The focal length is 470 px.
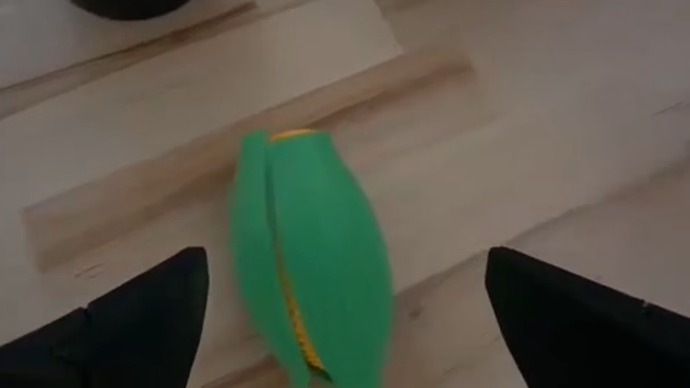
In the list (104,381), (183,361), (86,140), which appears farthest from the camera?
(86,140)

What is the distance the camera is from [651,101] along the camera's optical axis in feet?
0.724

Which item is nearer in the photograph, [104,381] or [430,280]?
[104,381]

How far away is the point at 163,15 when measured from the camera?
7.99 inches

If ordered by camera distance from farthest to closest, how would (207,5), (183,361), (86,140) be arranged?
1. (207,5)
2. (86,140)
3. (183,361)

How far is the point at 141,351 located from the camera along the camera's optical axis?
0.070 meters

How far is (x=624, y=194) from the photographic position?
8.13 inches

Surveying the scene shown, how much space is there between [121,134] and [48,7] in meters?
0.072

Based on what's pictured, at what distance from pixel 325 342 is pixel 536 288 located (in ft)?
0.238

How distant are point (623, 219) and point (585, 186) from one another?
2.0cm

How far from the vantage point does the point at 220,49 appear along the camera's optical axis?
202 millimetres

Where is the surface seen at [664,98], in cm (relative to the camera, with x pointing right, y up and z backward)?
(14.5, 4.4, -22.2)

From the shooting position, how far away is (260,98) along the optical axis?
19.9 cm

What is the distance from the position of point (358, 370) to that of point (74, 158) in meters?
0.139

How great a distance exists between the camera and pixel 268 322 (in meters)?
0.146

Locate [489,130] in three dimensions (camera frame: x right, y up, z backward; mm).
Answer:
(62, 28, -207)

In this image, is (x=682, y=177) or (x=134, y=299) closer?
(x=134, y=299)

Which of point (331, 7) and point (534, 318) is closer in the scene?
point (534, 318)

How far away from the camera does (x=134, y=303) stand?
0.239 ft

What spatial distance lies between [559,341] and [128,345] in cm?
7.1

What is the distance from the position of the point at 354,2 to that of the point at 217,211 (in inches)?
4.57

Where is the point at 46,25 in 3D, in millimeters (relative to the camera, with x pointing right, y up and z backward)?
(-133, 75, -196)

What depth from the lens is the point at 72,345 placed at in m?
0.059
